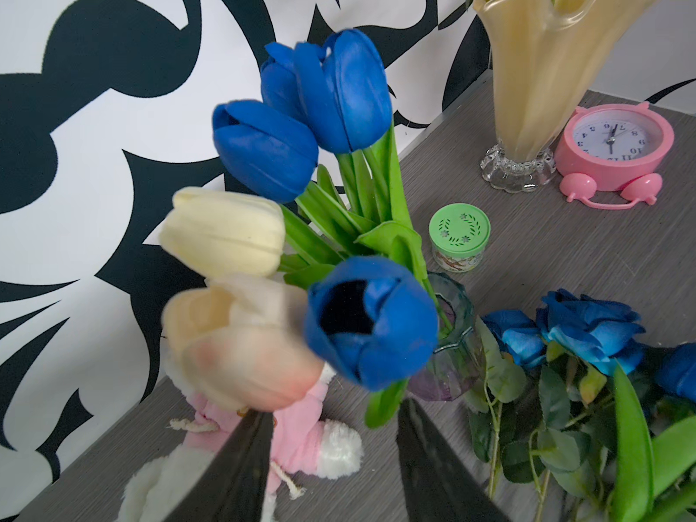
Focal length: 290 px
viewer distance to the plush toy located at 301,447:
11.3 inches
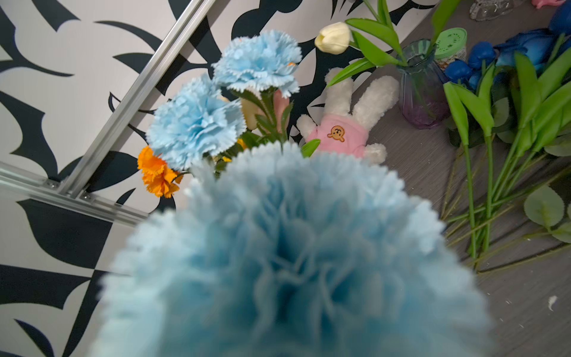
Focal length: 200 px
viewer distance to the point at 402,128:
17.4 inches
